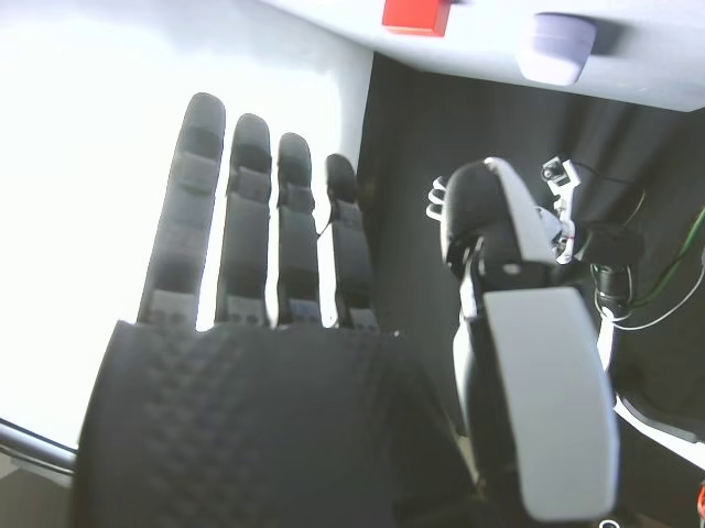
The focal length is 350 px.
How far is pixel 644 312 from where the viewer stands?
2.681ft

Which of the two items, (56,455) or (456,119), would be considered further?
(456,119)

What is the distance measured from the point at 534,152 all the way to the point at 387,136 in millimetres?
357

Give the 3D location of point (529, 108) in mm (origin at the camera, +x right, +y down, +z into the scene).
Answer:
(403, -405, 789)

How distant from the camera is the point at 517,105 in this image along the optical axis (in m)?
0.80

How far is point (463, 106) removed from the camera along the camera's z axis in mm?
839

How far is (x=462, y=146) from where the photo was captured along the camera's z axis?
85.6 centimetres

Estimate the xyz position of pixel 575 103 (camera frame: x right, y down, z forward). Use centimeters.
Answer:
(49.4, -40.2, 75.5)

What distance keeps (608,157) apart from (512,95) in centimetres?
26.0

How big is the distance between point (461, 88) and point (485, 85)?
0.184 feet

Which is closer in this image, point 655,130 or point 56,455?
point 56,455

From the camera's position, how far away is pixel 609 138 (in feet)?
2.47

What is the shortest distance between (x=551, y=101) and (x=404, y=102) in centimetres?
34.1

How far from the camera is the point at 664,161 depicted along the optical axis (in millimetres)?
738

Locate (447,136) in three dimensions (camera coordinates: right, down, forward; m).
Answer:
(0.232, -0.364, 0.863)

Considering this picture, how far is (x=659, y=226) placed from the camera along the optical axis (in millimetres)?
769

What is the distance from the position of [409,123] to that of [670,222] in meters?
0.65

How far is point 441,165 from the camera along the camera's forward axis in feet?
2.89

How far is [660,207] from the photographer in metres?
0.76

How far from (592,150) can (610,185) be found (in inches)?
3.63
